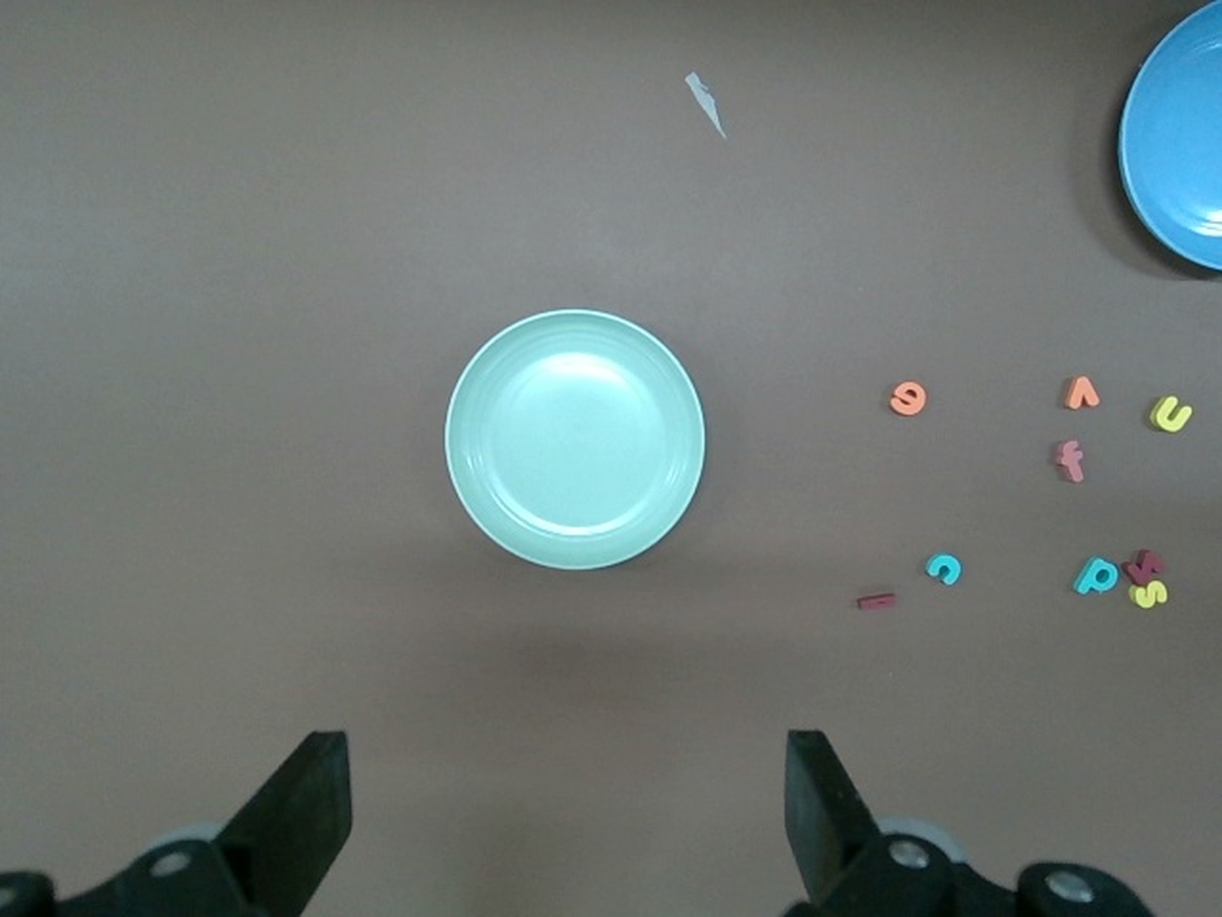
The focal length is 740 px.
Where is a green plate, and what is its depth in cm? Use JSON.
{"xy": [575, 425], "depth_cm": 57.8}
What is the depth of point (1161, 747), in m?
0.606
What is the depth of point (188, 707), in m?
0.616
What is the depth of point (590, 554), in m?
0.578
